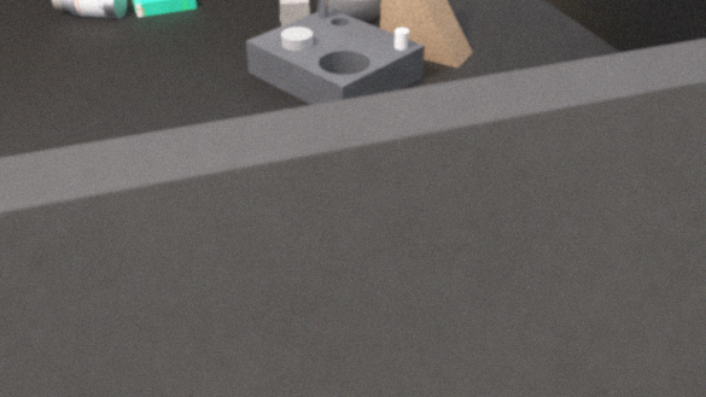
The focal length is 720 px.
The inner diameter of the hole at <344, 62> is 5.5cm.
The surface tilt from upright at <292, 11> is 0°.
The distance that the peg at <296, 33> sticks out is 1.2cm.
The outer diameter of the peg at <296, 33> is 3.5cm.
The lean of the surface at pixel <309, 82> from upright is 0°.
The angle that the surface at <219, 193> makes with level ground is 90°.
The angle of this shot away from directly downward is 52°.
